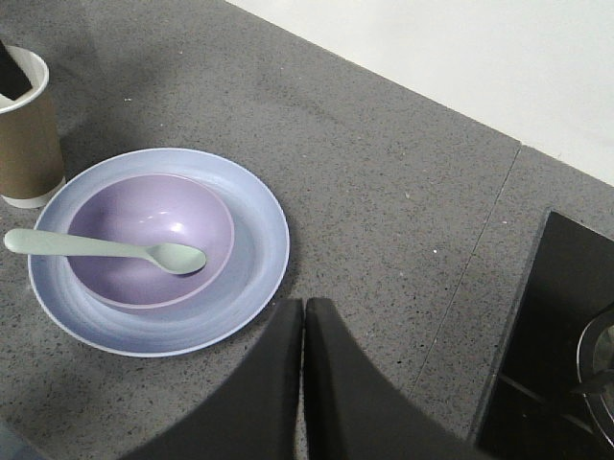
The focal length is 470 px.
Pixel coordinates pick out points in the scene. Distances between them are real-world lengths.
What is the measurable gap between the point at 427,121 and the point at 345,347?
0.57 meters

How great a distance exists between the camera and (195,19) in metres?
0.69

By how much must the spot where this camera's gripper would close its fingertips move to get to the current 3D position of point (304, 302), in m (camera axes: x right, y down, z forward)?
(-0.003, 0.051, 0.308)

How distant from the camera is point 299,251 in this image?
463 mm

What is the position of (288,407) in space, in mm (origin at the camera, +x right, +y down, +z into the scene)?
(-3, 29, 71)

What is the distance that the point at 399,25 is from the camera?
0.61 m

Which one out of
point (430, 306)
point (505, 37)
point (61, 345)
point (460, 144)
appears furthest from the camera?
point (460, 144)

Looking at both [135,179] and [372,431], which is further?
[135,179]

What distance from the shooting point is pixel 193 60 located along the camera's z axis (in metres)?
0.62

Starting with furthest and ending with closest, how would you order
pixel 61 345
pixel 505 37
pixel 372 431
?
pixel 505 37, pixel 61 345, pixel 372 431

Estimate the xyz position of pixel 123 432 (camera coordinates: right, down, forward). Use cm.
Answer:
(-13.3, 15.8, 34.2)

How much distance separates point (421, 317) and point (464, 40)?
0.35 metres

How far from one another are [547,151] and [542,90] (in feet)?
0.28

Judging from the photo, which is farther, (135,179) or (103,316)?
(135,179)

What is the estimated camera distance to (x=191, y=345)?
0.36 m

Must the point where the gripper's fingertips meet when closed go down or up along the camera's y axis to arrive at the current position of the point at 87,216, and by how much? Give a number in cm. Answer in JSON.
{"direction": "up", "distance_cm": 2.7}

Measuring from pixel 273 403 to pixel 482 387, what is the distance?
0.39 m

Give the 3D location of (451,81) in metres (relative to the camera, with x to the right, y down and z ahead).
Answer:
(0.187, -0.171, 0.623)

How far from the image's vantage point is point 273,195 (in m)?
0.46

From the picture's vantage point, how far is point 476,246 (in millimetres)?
502

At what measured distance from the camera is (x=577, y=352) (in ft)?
1.42

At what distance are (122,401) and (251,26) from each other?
54.2 centimetres

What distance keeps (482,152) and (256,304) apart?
0.36m

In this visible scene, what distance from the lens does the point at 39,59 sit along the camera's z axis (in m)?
0.39

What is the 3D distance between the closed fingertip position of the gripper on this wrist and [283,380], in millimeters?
42

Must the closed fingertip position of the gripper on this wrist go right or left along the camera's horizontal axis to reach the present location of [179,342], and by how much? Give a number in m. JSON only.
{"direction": "left", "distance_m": 0.100}
